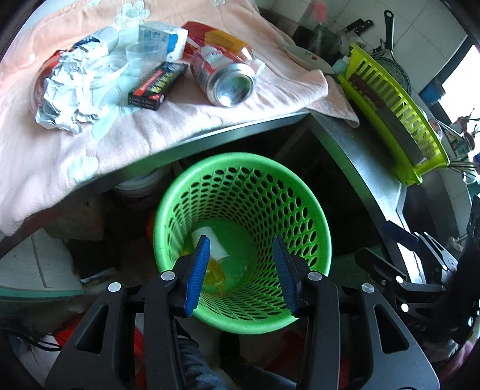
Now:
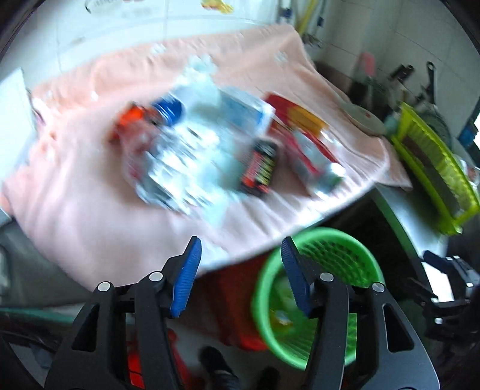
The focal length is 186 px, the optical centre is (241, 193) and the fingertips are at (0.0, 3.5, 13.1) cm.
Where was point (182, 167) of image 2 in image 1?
[69, 81]
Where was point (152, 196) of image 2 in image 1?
[46, 117]
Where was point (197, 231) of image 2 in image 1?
[78, 145]
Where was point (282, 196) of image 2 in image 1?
[179, 105]
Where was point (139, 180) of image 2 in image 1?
[40, 107]
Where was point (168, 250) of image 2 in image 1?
[51, 168]
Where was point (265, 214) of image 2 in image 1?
[150, 121]
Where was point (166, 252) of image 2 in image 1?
[49, 170]
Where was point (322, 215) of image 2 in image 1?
[227, 124]
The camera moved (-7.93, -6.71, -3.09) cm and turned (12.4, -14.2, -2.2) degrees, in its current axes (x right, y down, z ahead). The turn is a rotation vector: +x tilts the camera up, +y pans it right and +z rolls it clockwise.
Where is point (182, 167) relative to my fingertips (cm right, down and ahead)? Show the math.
Match in image 1: (69, 81)
Lens distortion: too large to triangulate
Depth by eye ≈ 20.2 cm
Right of the camera ≈ -6.7 cm
Down from the camera ≈ -3.0 cm
Offset = (right, down, depth) - fingertips = (-6.7, -3.0, 20.2) - (0.0, 3.5, 13.1) = (-6.7, -6.5, 7.1) cm
Between the fingers? no
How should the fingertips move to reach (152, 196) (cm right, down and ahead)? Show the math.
Match in image 1: (46, 117)
Lens distortion: too large to triangulate
Depth by eye ≈ 19.5 cm
Right of the camera ≈ -10.1 cm
Down from the camera ≈ 0.3 cm
Offset = (right, down, depth) - fingertips = (-10.1, 0.3, 19.5) - (0.0, 3.5, 13.1) = (-10.1, -3.2, 6.4) cm
Between the fingers? no
